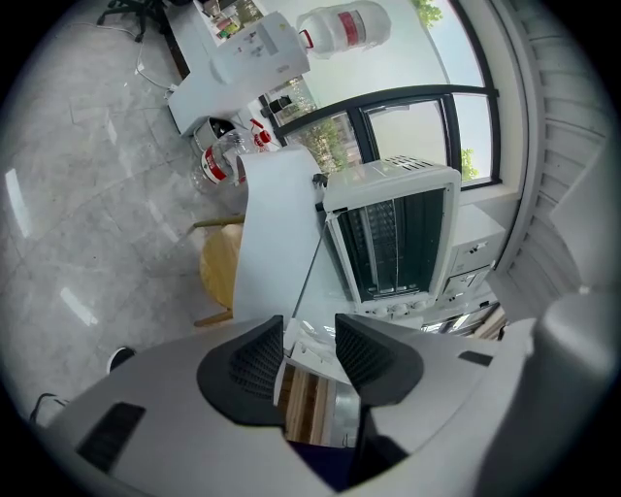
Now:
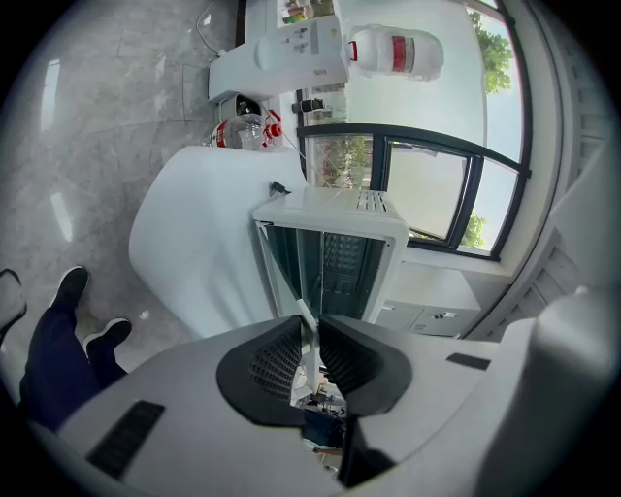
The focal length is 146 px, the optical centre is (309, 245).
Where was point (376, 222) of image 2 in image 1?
[434, 175]
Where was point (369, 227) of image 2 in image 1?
[431, 181]
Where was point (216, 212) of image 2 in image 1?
[296, 213]
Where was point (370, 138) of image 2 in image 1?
[340, 115]
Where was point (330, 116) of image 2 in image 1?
[298, 109]
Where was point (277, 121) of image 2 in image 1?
[261, 128]
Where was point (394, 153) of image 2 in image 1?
[373, 120]
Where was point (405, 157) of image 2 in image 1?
[383, 120]
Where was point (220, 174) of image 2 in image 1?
[283, 175]
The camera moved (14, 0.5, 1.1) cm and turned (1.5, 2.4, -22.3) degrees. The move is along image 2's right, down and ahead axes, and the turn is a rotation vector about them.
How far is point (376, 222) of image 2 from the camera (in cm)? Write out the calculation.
Same point in image 1: (434, 175)
Lens distortion: too large to triangulate
Estimated depth ≈ 18.9 cm
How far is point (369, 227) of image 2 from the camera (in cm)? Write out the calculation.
Same point in image 1: (431, 181)
Lens distortion: too large to triangulate
Estimated depth ≈ 19.4 cm
